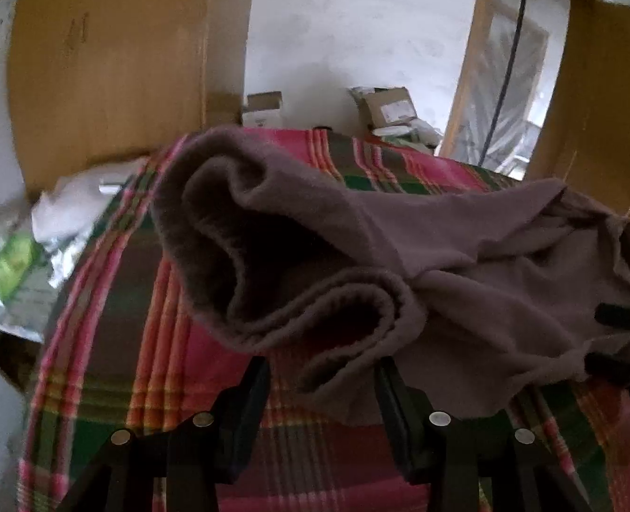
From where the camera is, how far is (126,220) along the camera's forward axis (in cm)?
22.7

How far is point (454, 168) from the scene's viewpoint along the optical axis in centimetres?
42.7

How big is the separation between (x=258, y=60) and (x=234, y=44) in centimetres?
25.2

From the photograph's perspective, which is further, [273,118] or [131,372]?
[273,118]

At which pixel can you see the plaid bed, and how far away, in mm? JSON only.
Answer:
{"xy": [280, 506], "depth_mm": 86}

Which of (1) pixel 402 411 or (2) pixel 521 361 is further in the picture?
(2) pixel 521 361

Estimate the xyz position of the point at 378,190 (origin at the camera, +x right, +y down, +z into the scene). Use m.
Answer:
(0.071, -0.076, 0.321)

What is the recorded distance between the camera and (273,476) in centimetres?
9.7

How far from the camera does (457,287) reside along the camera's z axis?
0.467 ft

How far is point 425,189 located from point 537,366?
269 millimetres

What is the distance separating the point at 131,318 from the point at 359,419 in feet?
0.474

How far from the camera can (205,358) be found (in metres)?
0.140

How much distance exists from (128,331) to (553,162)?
6.594 ft

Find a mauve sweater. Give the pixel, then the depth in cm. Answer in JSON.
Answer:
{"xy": [445, 247], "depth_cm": 19.0}

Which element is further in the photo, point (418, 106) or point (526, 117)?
point (526, 117)

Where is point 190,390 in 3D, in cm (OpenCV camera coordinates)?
(-6.3, 6.5, 12.4)

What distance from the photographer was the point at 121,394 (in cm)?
11.4

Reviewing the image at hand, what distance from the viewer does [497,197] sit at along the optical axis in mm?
225

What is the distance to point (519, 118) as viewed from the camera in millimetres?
1355
